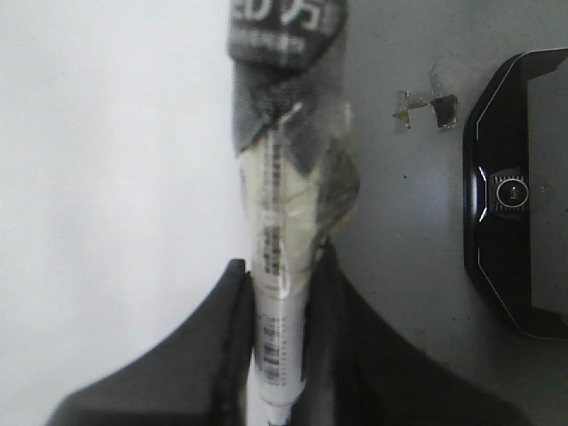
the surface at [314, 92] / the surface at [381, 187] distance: 36 inches
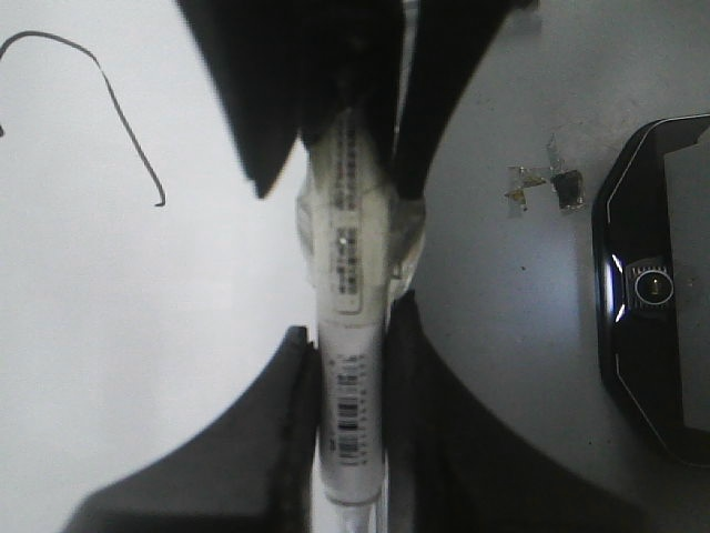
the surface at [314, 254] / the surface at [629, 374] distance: 35 inches
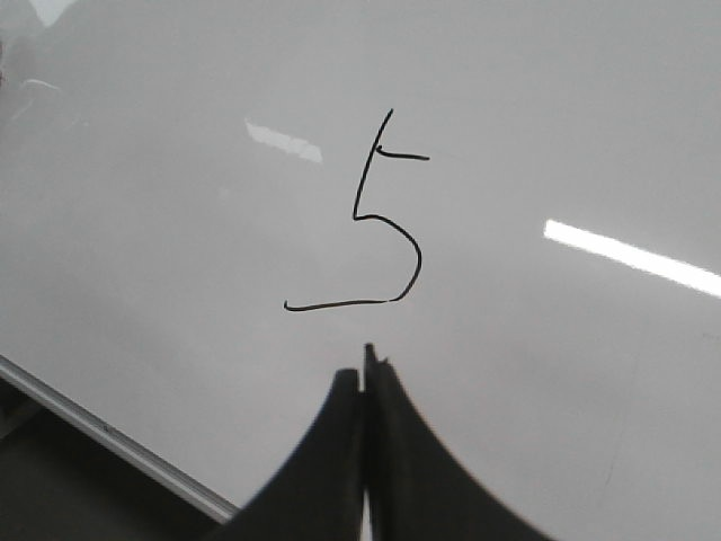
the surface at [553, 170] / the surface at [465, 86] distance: 3 inches
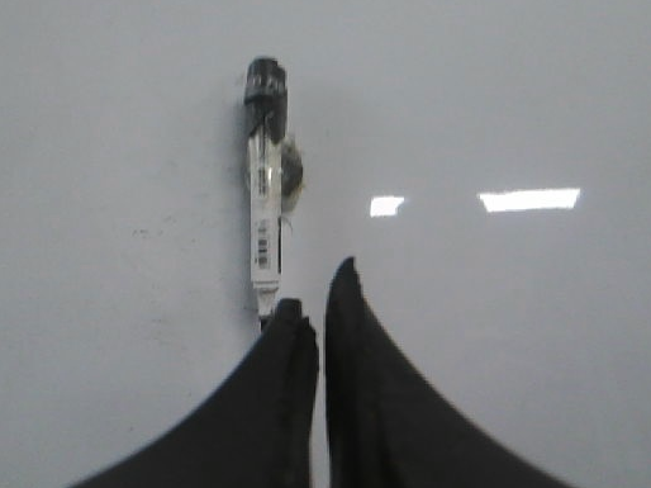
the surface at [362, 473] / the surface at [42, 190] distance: 12 inches
